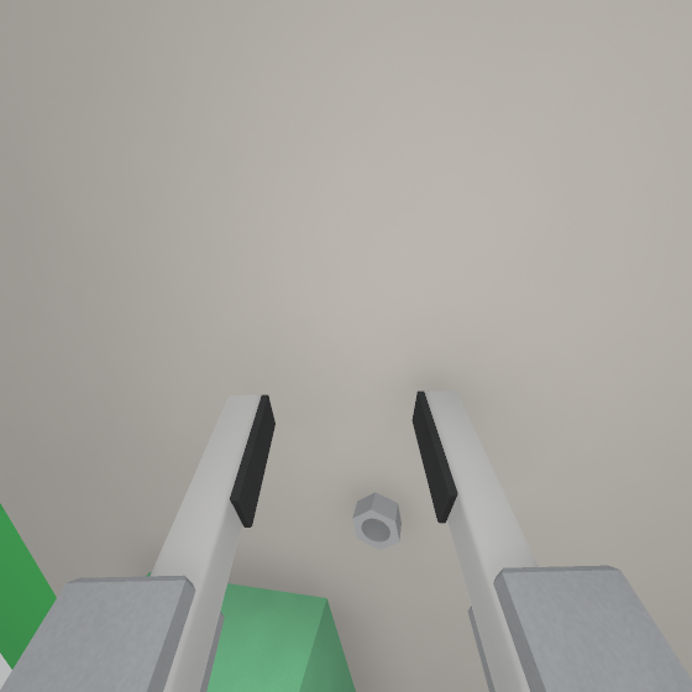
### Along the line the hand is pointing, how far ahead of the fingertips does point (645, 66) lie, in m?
0.028 metres

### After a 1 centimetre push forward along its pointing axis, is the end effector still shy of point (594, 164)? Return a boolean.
true

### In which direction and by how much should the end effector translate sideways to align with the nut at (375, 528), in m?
0.014 metres to the right

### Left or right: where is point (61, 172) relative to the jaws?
left

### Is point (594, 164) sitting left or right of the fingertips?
right

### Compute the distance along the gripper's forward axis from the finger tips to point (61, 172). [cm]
8.1 centimetres

